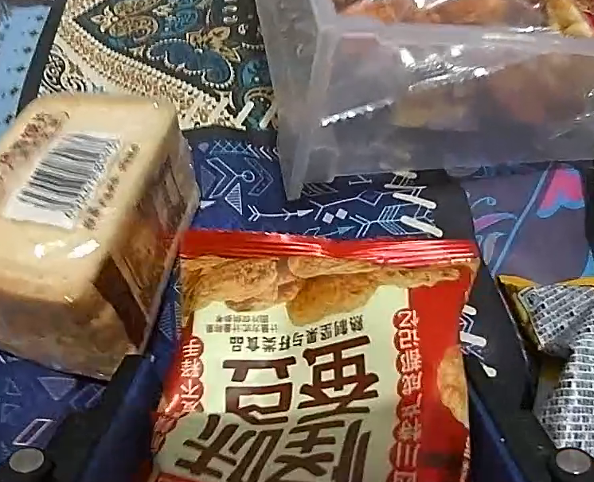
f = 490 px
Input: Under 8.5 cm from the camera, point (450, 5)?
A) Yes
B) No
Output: B) No
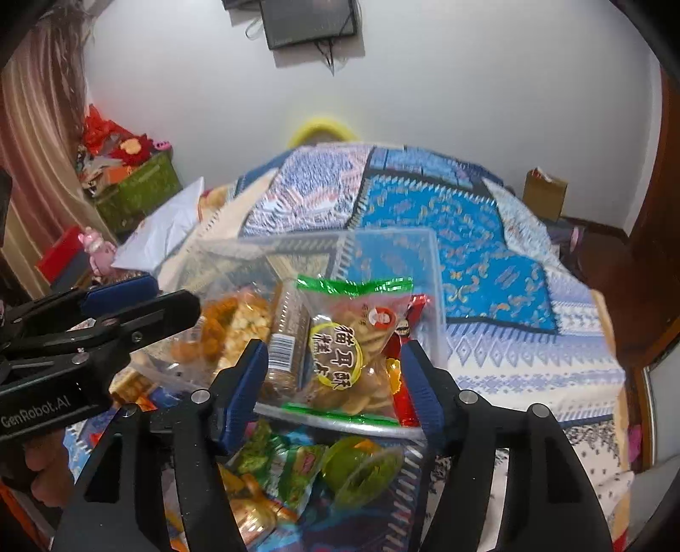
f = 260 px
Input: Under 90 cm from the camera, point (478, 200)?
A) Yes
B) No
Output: A) Yes
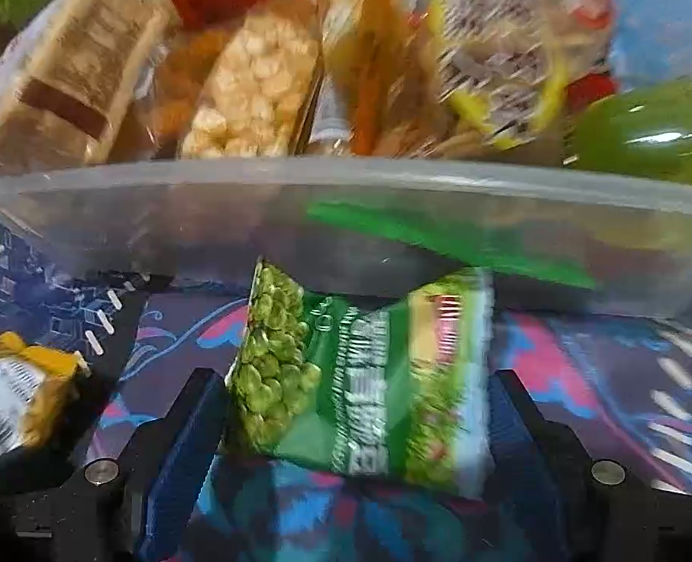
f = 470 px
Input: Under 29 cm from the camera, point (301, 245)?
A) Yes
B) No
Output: A) Yes
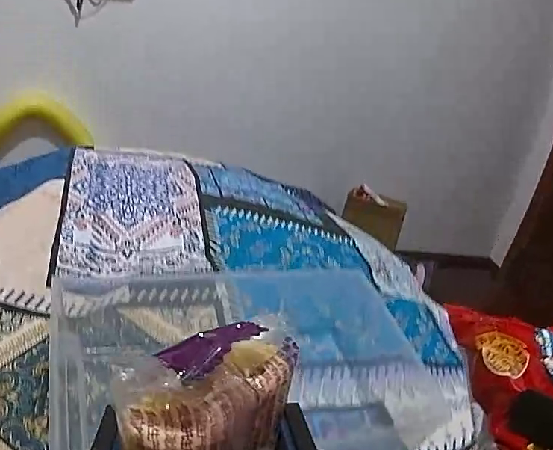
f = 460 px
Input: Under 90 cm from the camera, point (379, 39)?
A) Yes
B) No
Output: B) No
